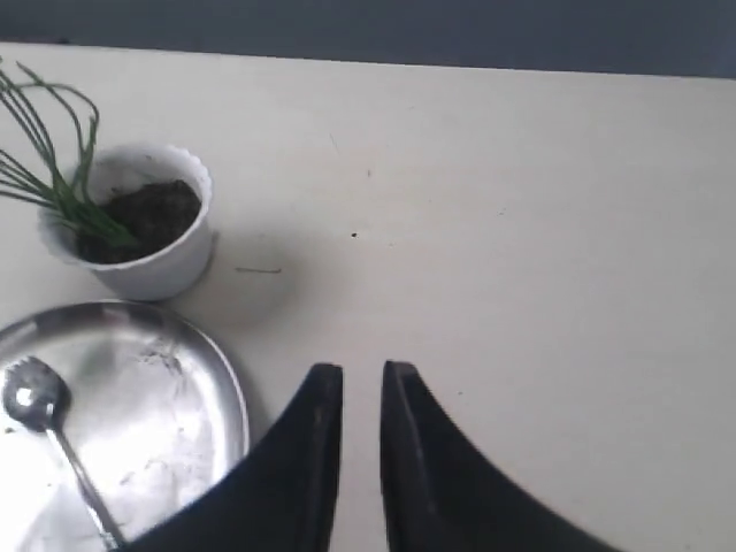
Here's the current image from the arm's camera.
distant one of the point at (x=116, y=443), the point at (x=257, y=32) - The point at (x=257, y=32).
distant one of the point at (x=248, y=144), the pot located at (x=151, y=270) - The point at (x=248, y=144).
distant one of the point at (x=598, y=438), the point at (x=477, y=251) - The point at (x=477, y=251).
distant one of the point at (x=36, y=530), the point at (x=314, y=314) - The point at (x=314, y=314).
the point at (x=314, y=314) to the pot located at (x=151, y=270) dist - 5.4 inches.
